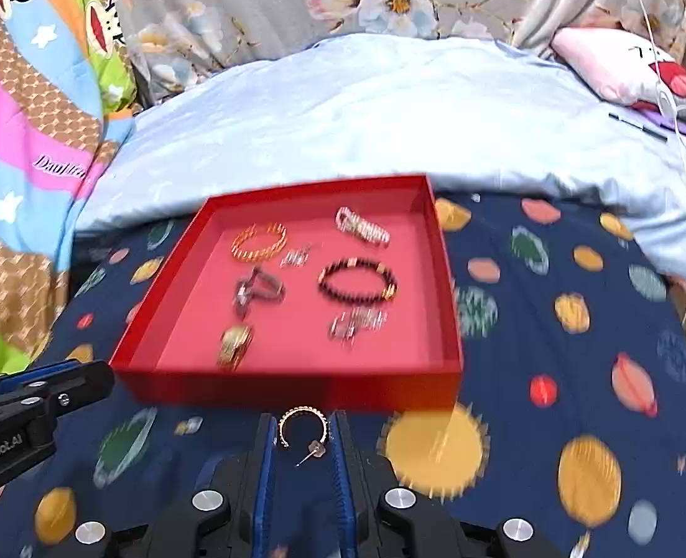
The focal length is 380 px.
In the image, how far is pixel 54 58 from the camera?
1.872ft

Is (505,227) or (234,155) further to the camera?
(234,155)

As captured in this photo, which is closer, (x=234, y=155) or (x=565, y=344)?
(x=565, y=344)

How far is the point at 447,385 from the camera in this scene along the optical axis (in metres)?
0.210

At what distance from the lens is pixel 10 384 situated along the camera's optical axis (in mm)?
118

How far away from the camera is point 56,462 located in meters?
0.226

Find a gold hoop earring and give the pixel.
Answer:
(299, 427)

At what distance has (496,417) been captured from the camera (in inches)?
8.89

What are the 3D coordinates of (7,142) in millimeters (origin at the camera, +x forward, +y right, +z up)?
(465, -583, 278)

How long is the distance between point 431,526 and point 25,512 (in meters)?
0.330

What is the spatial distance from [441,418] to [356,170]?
29.8 cm

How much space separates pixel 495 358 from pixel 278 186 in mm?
275

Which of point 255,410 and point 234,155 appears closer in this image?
point 255,410

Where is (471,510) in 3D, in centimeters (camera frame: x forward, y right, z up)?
(18.3, 7.8, -12.8)

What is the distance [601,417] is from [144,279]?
457mm

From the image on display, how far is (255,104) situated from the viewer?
2.424ft

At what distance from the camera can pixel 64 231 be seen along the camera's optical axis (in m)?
0.470

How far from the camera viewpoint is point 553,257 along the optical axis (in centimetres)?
33.6
